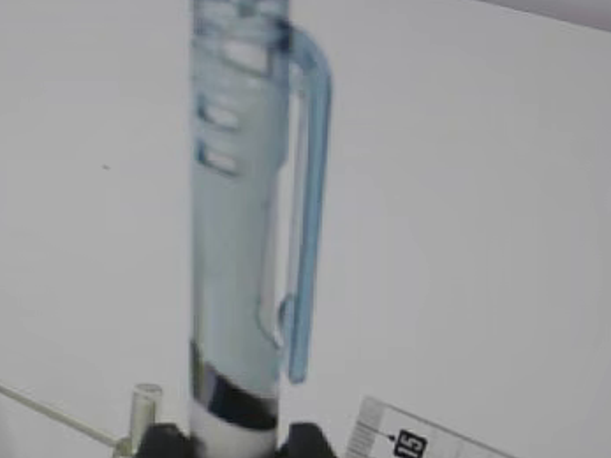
How far away does the point at (606, 138) sit from the point where this was shot? -> The camera is 22.5 in from the point at (606, 138).
What's the camera depth reading for the point at (233, 85)? -> Estimated at 3.7 in.
I want to know how far the point at (117, 117) is from the camera. -> I'd say 20.7 in.
Given the point at (567, 455) and the point at (228, 284), return the one farther from the camera. -> The point at (567, 455) is the more distant one.
How far apart are the point at (176, 120) and the point at (606, 138) in real space, point to point? -> About 10.7 in, straight-line.
Give the depth of the point at (27, 80) relative to the camera. -> It's 21.8 in away.
Estimate the distance between the camera and the point at (176, 120). -> Its depth is about 20.8 in.
